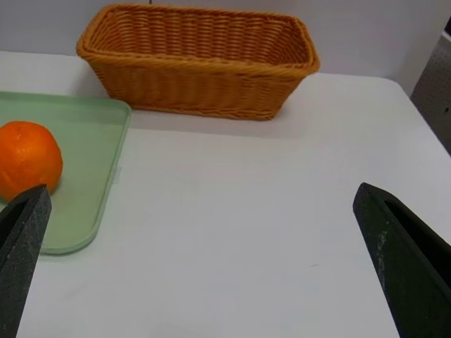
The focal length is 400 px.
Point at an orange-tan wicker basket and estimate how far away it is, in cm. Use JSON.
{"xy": [205, 62], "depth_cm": 45.0}
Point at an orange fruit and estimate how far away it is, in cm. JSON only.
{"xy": [21, 152], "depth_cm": 35.4}
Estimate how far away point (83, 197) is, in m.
0.410
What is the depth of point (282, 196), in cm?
42.1
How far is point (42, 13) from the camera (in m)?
0.620
